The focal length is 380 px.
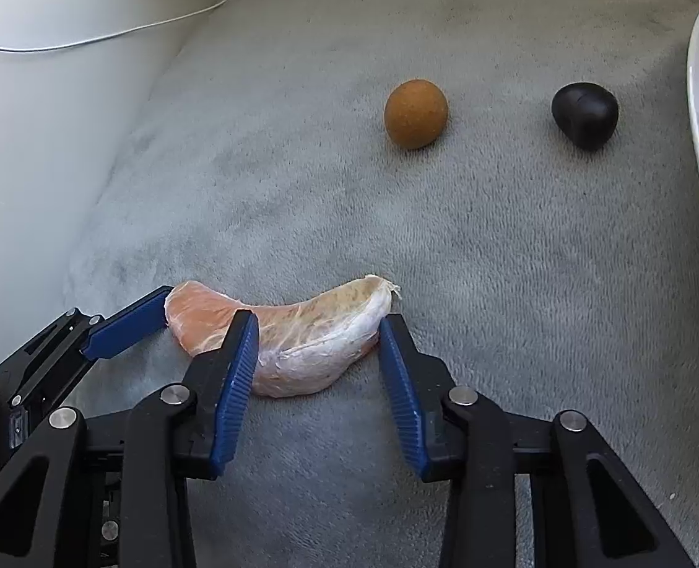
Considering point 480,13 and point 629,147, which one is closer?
point 629,147

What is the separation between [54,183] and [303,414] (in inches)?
11.45

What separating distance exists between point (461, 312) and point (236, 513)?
0.12 metres

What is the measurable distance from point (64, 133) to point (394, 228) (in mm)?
293

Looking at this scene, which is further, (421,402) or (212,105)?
(212,105)

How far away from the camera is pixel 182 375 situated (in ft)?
0.55

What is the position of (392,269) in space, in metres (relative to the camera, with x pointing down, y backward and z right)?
(-0.005, -0.136, 0.015)

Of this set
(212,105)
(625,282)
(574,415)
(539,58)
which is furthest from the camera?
(212,105)

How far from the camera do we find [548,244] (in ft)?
0.36

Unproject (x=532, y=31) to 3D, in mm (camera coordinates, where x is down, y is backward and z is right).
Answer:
(-104, -124, 83)

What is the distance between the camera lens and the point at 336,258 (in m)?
0.15

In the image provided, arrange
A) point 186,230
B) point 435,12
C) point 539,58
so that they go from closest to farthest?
point 539,58 → point 435,12 → point 186,230

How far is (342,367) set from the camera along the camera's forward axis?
12.7 centimetres

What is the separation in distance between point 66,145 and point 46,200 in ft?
0.17

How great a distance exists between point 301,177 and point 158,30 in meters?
0.25

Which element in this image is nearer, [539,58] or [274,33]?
[539,58]

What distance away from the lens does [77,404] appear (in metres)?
0.21

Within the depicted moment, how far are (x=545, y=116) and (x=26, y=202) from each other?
0.36 metres

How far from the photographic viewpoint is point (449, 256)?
0.13 metres

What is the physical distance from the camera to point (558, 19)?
118 millimetres

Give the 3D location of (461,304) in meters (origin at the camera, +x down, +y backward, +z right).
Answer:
(0.007, -0.120, 0.036)

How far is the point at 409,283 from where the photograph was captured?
131mm

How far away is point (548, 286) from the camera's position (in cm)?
10.8
